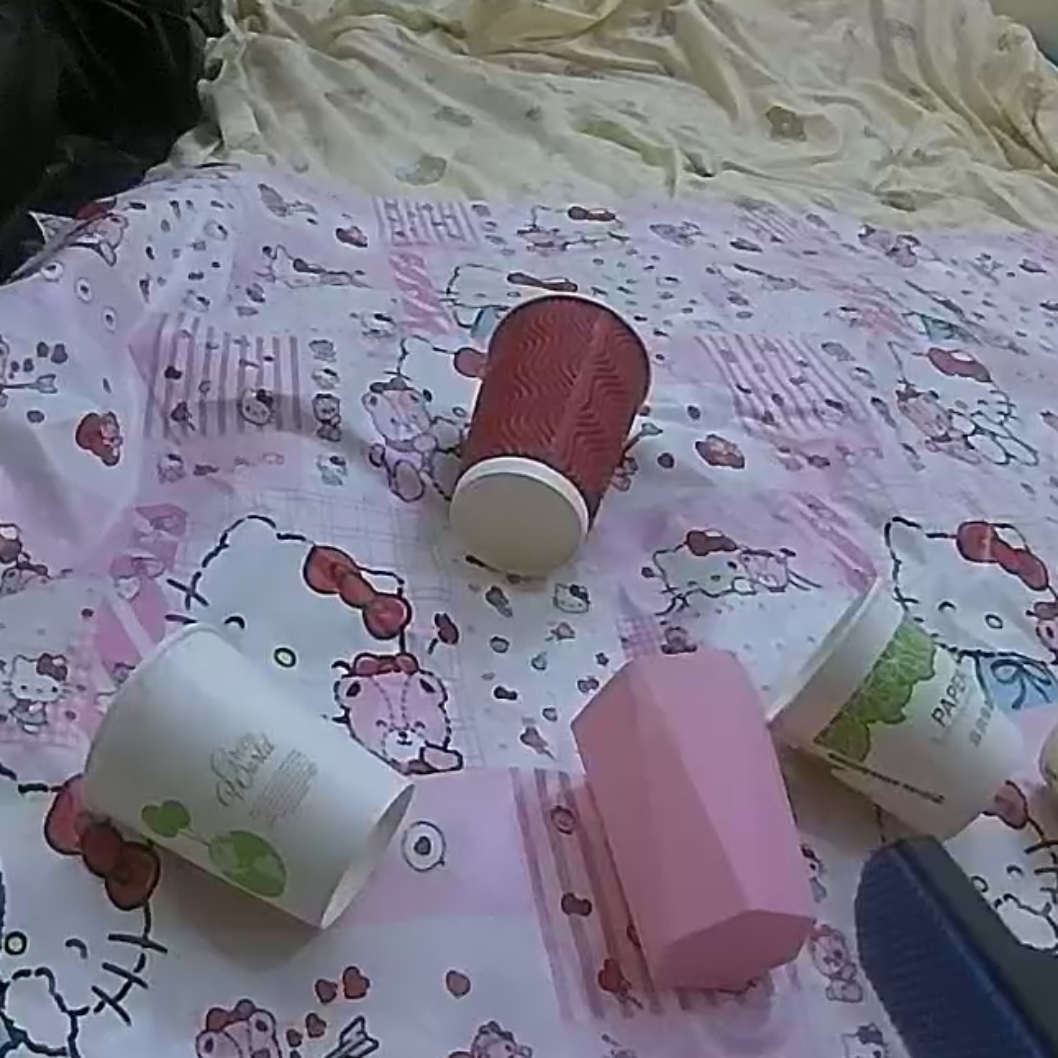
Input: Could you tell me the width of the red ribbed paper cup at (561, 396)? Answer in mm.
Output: Roughly 70 mm.
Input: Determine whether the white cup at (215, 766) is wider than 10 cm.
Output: no
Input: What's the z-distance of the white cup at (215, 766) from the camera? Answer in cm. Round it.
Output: Maybe 28 cm.
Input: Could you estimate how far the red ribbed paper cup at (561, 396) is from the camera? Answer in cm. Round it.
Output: The red ribbed paper cup at (561, 396) sits about 45 cm away.
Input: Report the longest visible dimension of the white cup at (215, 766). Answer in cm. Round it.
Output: My estimate is 9 cm.
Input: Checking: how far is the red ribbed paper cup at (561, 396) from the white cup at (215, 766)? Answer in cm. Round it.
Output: That's roughly 25 cm.
